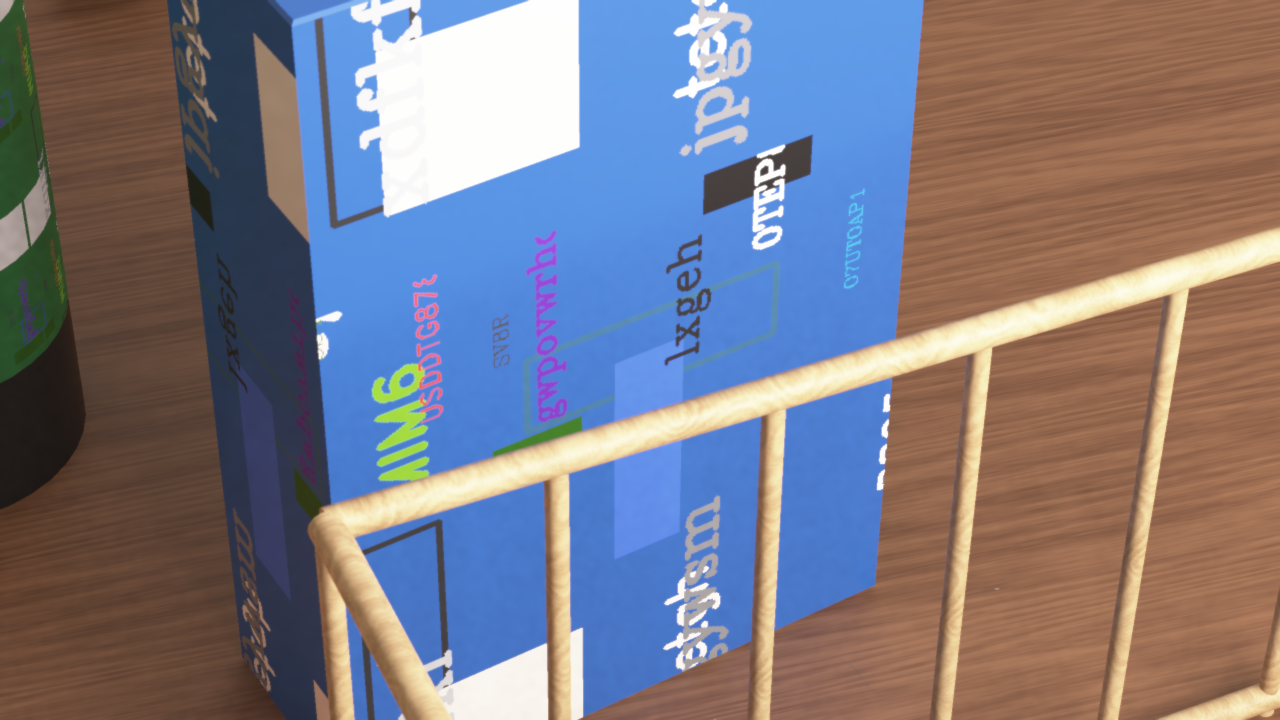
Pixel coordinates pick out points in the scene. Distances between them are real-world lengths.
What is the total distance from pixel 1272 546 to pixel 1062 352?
88mm

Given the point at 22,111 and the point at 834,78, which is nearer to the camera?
the point at 834,78

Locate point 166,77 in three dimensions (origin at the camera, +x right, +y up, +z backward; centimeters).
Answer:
(-14.5, 8.6, -90.8)

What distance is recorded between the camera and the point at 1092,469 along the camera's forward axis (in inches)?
30.60

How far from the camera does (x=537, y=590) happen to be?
0.672 m

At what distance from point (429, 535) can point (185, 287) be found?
0.704 feet

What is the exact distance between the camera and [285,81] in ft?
1.819

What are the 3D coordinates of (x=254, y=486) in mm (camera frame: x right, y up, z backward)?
(-86, -28, -663)

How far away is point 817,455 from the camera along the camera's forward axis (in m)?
0.700

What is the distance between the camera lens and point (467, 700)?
68.1cm

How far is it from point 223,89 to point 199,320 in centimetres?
24.0

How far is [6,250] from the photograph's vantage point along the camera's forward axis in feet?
2.361

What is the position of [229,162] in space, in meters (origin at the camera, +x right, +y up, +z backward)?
(-0.083, 0.040, -0.600)

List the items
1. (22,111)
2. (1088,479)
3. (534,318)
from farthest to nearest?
(1088,479)
(22,111)
(534,318)

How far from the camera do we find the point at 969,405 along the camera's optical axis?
0.597 metres

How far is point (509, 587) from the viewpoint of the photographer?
66.6 centimetres

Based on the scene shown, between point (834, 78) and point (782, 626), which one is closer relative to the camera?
point (834, 78)

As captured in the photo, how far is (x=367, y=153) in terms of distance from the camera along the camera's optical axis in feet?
1.867

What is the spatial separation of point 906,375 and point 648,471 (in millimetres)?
154

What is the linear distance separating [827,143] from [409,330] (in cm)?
10.3

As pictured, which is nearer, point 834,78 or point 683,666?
point 834,78

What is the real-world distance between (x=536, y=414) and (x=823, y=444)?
90 mm

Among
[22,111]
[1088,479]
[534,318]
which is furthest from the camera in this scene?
[1088,479]
